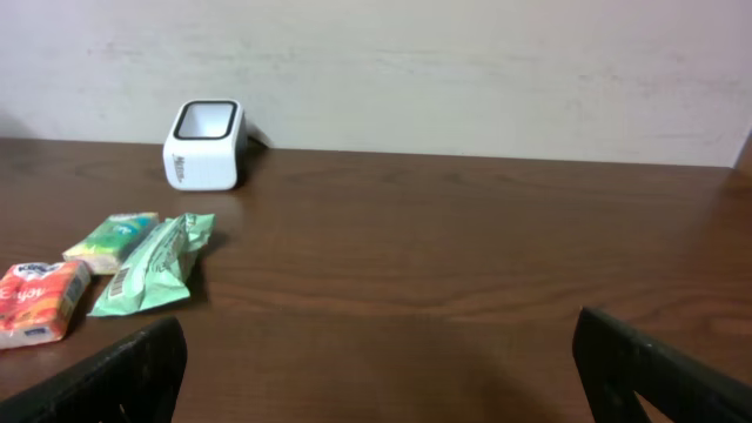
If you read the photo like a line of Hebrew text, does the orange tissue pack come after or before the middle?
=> After
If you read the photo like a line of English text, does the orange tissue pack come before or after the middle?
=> Before
